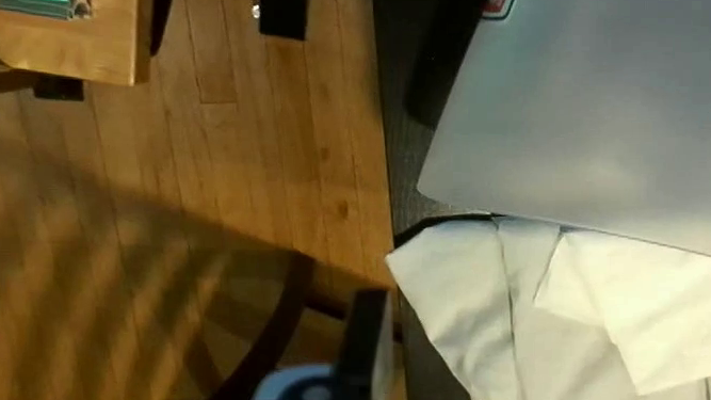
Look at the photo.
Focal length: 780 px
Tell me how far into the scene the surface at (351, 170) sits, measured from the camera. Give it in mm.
1420 millimetres.
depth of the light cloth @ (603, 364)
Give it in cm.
59.7 centimetres.
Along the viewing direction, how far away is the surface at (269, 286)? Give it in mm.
1547 millimetres.
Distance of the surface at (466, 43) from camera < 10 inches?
No.
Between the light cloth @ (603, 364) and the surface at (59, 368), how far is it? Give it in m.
1.360 metres.
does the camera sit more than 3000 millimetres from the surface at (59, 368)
No.
